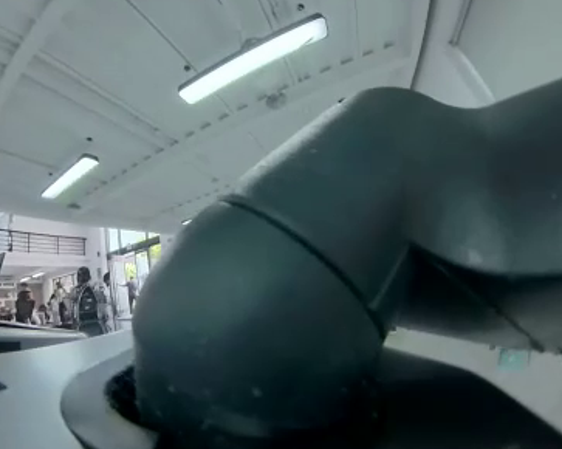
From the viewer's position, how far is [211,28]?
1365 mm

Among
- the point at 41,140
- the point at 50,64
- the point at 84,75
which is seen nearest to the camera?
the point at 50,64

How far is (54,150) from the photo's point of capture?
6.030 feet

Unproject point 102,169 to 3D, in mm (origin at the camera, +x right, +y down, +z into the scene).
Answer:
(-2411, -733, 2560)

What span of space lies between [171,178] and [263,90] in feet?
7.192

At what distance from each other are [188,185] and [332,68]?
9.790 feet

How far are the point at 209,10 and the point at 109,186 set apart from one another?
2867mm

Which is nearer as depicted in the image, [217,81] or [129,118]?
[217,81]

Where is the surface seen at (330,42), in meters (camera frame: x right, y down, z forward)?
(0.535, -1.665, 1.854)

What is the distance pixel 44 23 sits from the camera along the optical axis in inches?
25.09

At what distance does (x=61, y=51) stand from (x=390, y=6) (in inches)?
108.93

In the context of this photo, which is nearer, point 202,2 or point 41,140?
point 202,2

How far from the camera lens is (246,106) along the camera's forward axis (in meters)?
2.391

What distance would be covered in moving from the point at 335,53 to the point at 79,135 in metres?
2.824

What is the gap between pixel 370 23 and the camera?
172.9 cm

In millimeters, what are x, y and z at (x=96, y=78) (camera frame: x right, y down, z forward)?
(-1467, -1208, 1324)

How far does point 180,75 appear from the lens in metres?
1.678

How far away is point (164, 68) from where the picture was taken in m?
1.552

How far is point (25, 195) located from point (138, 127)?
2510 mm

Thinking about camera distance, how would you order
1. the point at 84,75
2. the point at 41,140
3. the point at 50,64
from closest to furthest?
the point at 50,64 < the point at 84,75 < the point at 41,140

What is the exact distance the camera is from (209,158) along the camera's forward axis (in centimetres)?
328.6

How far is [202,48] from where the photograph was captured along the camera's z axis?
4.955ft

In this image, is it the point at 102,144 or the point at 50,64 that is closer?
the point at 50,64
